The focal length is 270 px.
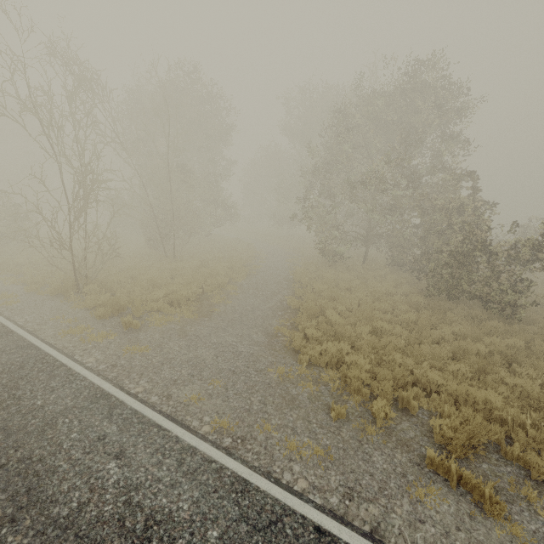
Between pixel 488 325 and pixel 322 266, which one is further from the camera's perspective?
pixel 322 266

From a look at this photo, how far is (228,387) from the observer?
642cm

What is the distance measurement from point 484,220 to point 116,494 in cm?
1504

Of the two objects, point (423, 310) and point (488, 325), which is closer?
point (488, 325)

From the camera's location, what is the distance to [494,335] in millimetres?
9719

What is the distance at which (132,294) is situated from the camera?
1175 centimetres

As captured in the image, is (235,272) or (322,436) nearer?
(322,436)

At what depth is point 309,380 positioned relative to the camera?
688 cm

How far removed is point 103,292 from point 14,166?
109ft

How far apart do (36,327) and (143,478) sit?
281 inches

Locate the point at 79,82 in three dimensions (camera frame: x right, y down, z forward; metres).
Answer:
(-8.58, -8.43, 12.12)

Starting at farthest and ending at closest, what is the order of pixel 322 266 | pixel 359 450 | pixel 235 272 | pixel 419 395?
pixel 322 266 > pixel 235 272 > pixel 419 395 > pixel 359 450

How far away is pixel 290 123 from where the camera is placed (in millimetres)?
27875

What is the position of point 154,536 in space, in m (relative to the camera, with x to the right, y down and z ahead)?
(-1.44, 3.25, 3.34)

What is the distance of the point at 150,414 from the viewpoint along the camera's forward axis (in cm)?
527

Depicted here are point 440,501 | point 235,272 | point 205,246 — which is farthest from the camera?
point 205,246

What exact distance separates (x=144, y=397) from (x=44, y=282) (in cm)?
1018

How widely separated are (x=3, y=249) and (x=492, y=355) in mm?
24875

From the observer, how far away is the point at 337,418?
5.70 m

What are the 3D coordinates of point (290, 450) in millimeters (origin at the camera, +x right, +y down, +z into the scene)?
(328, 3209, 4879)

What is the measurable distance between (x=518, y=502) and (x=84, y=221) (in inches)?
560

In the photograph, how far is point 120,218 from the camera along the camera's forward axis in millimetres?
24922

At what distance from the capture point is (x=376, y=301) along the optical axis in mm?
12617
